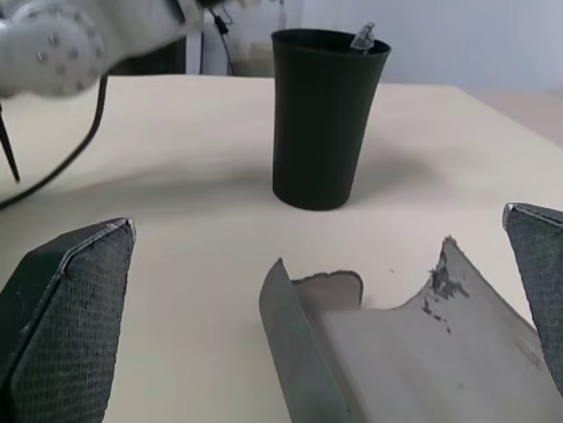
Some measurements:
I'd like the distance from the camera to pixel (x=417, y=388). Measure in millimeters.
Answer:
246mm.
I'd like the distance from the camera to pixel (x=474, y=304). Measure in millimeters.
Answer:
264mm.
I'd like the distance from the camera to pixel (x=265, y=391). Measure in millimeters.
Answer:
241mm.
I'd like the distance from the camera to pixel (x=435, y=187). Measure in millimeters.
Answer:
447mm.
I'd like the distance from the camera to pixel (x=479, y=106). Measure in millimeters.
Answer:
692mm.
I'd like the distance from the camera to pixel (x=65, y=85). Measure in millimeters.
Answer:
299mm.
How distant is pixel (x=435, y=187) from pixel (x=265, y=391)? Measure in millimeters.
Answer:
266mm.
